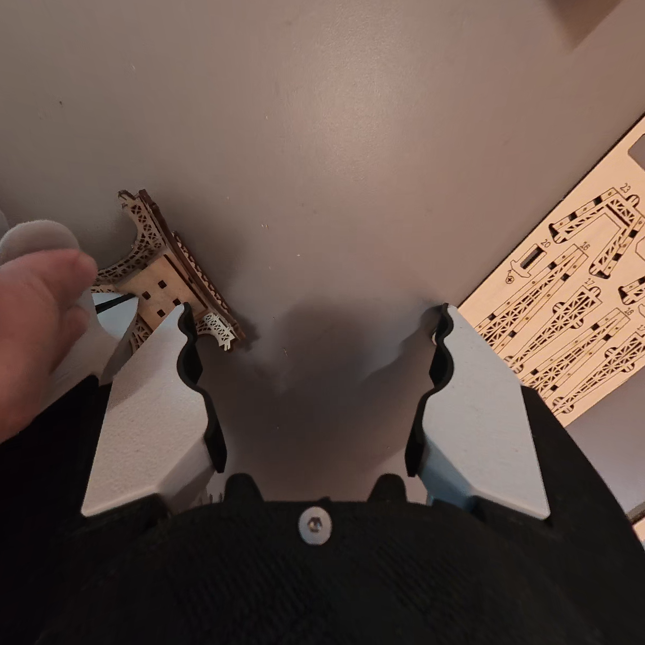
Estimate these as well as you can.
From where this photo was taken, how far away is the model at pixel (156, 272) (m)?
0.139m
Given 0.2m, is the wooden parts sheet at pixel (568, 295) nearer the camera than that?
yep
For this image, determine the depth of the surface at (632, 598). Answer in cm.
4.6cm
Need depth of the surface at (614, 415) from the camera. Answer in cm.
16.0cm
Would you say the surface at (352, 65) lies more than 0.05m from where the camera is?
yep
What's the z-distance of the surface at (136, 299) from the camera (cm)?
14.0cm
